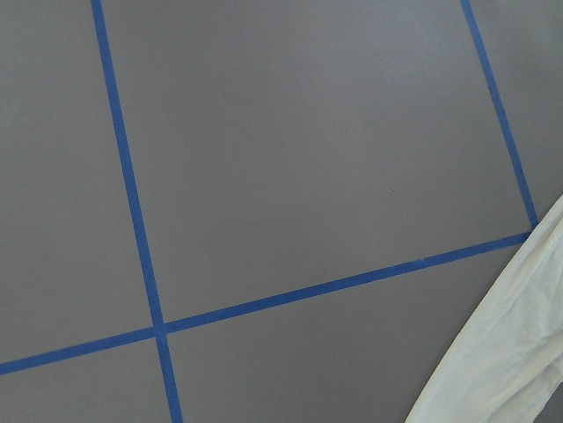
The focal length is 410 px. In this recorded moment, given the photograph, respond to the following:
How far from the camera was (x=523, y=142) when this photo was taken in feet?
1.47

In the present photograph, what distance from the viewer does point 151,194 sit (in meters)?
0.40

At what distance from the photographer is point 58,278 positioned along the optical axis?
15.00 inches

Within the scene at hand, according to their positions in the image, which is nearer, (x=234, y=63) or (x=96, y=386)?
(x=96, y=386)

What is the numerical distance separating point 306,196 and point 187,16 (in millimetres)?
227

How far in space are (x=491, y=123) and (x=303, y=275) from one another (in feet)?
0.87

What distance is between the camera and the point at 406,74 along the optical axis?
44.4 centimetres

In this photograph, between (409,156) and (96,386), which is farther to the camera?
(409,156)

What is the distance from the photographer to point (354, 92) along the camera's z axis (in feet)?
1.43

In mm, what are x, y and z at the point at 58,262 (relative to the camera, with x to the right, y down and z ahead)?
(-209, 45, 383)

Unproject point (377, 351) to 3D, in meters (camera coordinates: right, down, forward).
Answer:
(0.094, 0.134, 0.400)

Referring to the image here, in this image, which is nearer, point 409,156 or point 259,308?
point 259,308

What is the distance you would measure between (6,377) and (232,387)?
203mm

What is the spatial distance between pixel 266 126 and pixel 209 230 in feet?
0.40

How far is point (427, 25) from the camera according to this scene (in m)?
0.46

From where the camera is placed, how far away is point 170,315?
15.20 inches

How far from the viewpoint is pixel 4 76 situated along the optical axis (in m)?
0.40

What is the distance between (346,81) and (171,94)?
0.18 m

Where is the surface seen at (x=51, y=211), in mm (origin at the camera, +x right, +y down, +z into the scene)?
(-219, -3, 389)

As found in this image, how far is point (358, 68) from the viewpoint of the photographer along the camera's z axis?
44.0 centimetres

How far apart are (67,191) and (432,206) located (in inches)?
14.34
